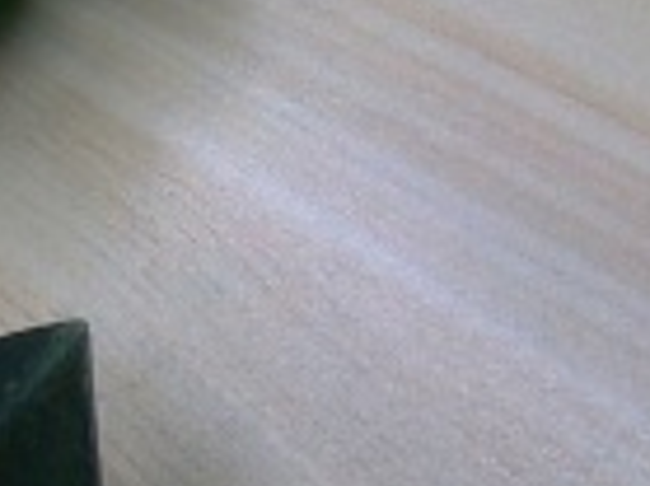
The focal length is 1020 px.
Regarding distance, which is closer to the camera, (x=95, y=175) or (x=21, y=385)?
(x=21, y=385)

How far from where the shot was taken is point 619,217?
0.12 metres

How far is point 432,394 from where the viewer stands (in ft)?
0.35

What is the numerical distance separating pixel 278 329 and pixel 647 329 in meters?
0.04

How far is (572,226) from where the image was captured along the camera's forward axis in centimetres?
11.8

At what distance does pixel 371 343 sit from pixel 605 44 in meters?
0.05

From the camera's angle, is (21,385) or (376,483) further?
(376,483)

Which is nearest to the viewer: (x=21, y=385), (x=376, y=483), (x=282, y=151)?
(x=21, y=385)

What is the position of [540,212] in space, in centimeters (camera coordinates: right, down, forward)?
(2.6, -0.4, 11.9)

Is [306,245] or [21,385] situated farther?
[306,245]

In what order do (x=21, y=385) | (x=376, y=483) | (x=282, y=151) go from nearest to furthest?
(x=21, y=385) → (x=376, y=483) → (x=282, y=151)

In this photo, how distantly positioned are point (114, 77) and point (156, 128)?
0.01 m

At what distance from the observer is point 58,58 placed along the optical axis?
137 mm

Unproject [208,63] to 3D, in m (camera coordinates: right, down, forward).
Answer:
(-0.015, -0.023, 0.135)

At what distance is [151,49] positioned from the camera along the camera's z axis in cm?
13.7

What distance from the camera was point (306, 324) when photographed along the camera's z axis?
114mm

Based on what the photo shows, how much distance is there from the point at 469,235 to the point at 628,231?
0.73 inches

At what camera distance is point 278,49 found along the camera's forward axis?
0.443 ft

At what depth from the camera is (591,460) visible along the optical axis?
0.338 feet

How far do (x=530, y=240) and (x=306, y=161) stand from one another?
2.9 centimetres

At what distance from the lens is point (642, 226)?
117mm

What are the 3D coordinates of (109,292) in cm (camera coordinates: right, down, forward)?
(-2.4, 0.6, 11.8)
